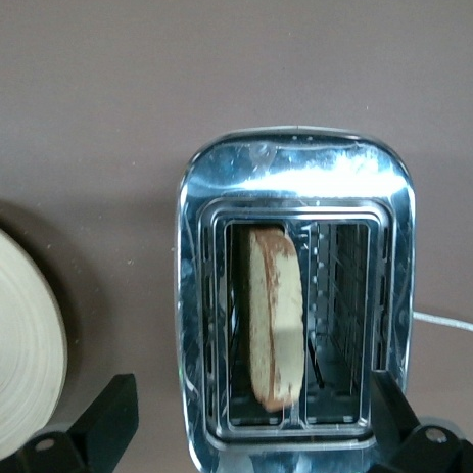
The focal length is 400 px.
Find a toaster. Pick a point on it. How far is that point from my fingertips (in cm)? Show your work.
Where the fingertips would meet: pixel (254, 379), depth ≈ 16.4 cm
Toaster: pixel (335, 188), depth ≈ 23.9 cm
Ahead = object depth - fingertip depth = 23.9 - 16.4 = 7.5 cm
Right of the fingertips ≈ 4.4 cm
Down from the fingertips ≈ -8.8 cm
Total distance = √(ahead² + right² + down²) = √(7.5² + 4.4² + (-8.8)²) = 12.4 cm
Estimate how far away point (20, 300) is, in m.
0.40
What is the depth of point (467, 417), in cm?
46.5
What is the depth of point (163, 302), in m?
0.43
